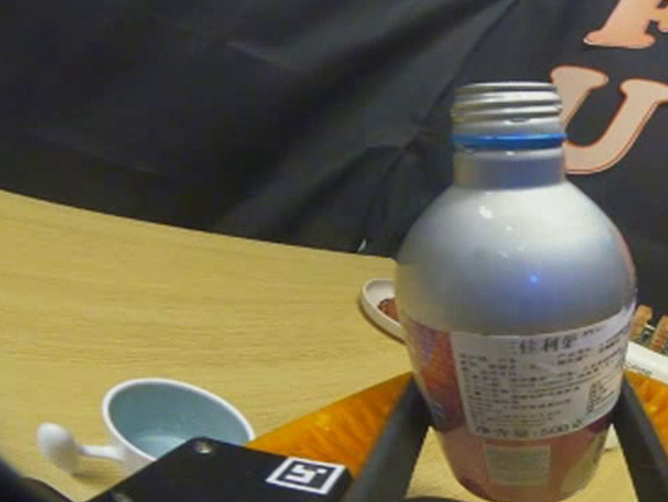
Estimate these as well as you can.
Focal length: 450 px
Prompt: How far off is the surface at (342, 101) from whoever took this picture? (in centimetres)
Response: That's 95 cm.

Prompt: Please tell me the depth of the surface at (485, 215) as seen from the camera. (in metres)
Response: I'd say 0.10 m.

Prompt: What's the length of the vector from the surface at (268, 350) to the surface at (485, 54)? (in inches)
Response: About 37 in.

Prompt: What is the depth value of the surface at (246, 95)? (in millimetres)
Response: 843 mm or so.

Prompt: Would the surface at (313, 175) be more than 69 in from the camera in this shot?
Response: nope

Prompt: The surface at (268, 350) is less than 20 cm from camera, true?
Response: nope

